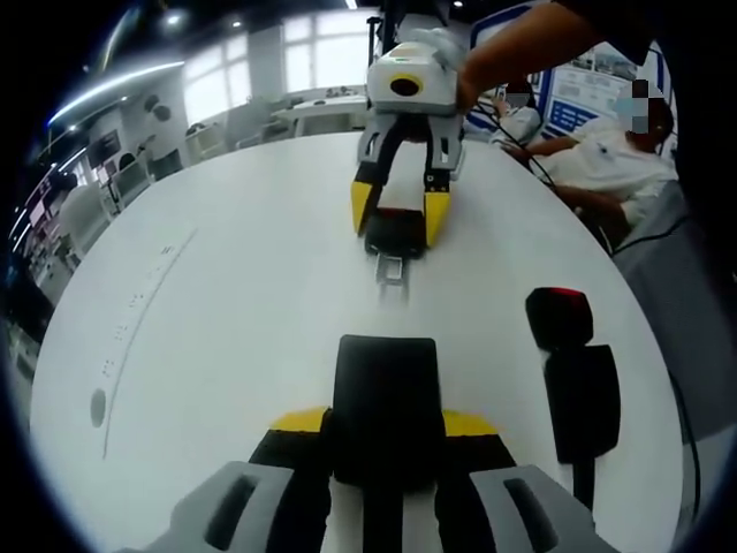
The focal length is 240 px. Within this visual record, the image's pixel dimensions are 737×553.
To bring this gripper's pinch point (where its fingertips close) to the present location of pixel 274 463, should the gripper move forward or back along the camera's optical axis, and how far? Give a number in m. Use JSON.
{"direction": "back", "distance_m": 0.054}

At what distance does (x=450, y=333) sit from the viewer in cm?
16.1

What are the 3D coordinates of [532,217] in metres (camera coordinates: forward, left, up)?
(0.275, -0.210, 0.110)

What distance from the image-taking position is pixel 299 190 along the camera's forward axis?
30.4cm

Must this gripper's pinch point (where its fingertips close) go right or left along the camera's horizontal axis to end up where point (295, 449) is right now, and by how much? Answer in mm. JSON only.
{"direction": "left", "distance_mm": 33}

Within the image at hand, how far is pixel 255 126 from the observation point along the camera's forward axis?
6.261 feet

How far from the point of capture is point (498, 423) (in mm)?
119

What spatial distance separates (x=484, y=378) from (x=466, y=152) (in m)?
0.508

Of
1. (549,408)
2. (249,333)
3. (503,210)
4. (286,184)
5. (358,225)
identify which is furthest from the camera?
(286,184)

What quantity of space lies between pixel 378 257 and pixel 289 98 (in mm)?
4621

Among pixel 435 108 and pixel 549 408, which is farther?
pixel 435 108

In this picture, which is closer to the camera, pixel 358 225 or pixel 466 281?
pixel 466 281

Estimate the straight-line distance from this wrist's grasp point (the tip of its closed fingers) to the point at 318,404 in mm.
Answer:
41

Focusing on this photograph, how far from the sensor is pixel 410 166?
1.198 ft

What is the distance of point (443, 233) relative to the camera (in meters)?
0.236

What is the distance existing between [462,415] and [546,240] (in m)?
0.251

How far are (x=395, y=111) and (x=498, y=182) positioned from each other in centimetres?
24.4

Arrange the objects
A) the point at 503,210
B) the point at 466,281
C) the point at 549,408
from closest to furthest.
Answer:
the point at 549,408 → the point at 466,281 → the point at 503,210

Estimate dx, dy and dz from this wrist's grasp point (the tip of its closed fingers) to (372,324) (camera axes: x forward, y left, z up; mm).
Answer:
(50, 8, 40)

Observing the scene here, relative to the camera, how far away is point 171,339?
15.0 cm

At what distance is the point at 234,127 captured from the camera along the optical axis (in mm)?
1790

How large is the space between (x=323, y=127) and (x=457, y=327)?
2705 mm

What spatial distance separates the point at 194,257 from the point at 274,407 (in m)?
0.207

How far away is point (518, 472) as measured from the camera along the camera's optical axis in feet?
0.167

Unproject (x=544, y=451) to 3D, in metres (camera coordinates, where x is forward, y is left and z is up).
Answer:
(0.103, -0.102, -0.095)

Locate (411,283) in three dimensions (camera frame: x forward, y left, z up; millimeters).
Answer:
(190, -25, 11)

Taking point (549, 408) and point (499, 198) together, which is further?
point (499, 198)
